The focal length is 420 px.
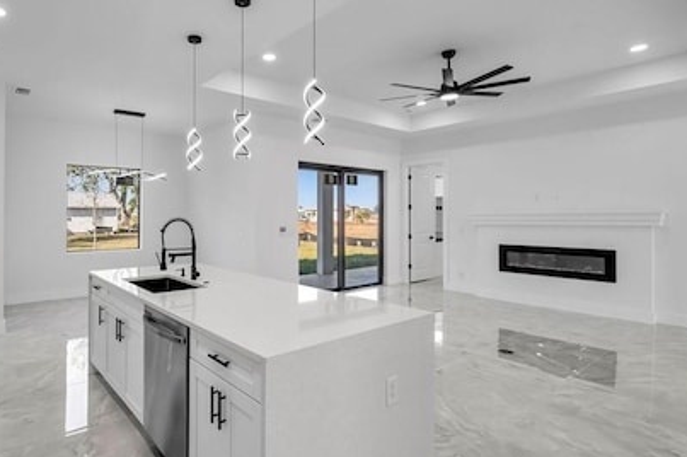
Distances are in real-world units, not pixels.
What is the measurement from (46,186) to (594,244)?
8249mm

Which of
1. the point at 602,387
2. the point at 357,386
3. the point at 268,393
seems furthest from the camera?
the point at 602,387

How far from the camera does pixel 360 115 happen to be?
6.78 metres

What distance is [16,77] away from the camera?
4.10 m

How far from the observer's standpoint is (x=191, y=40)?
3511 millimetres

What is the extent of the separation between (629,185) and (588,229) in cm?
75

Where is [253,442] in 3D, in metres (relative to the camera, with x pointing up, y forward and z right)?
(-0.78, 1.53, -0.34)

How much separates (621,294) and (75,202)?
8.25 meters

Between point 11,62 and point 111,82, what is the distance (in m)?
1.04

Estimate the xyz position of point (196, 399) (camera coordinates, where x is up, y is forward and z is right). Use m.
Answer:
(-0.79, 1.87, -0.69)

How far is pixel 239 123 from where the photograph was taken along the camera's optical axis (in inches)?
129

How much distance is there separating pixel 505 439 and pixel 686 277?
442 cm

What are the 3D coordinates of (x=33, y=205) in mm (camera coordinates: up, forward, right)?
(366, 5942, -4954)

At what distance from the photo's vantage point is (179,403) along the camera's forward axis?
1.98 metres

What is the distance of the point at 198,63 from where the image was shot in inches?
162

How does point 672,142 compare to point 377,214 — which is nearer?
point 672,142

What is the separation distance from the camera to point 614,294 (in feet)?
20.9

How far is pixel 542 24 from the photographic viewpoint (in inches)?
165

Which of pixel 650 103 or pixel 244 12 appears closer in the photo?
pixel 244 12

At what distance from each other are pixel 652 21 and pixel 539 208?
311cm

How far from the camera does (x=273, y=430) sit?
58.5 inches

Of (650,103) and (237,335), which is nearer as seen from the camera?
(237,335)

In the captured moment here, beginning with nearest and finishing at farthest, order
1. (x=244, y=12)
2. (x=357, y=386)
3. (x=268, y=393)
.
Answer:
(x=268, y=393), (x=357, y=386), (x=244, y=12)
